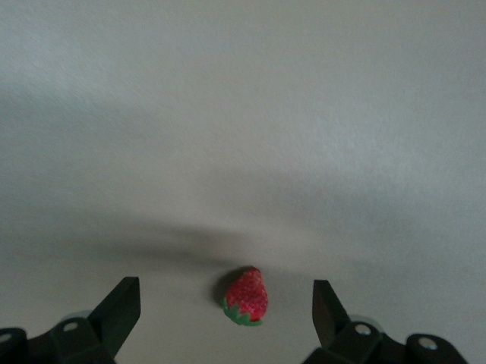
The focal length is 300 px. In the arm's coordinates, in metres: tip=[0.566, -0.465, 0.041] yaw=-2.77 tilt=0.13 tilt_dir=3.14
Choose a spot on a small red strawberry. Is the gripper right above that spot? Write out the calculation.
Small red strawberry: pixel (245, 302)
Spot straight below the gripper: (223, 264)
Offset right in the image ≈ 0.014 m
Offset up in the image ≈ -0.017 m
Image right, in the arm's axes = (cos(yaw), sin(yaw)) = (cos(-2.77), sin(-2.77)) = (-0.932, -0.363)
Image up, in the arm's axes = (-sin(yaw), cos(yaw)) = (0.363, -0.932)
Move = offset right × image right + offset up × image up = 0.014 × (-0.932, -0.363) + (-0.017) × (0.363, -0.932) = (-0.019, 0.011) m
Target = tip + move = (0.566, -0.465) + (-0.019, 0.011) = (0.547, -0.454) m
Distance to move = √((-0.019)² + 0.011²) = 0.022 m
Lined up (within 0.02 m)? 0.022 ≥ 0.02, so no
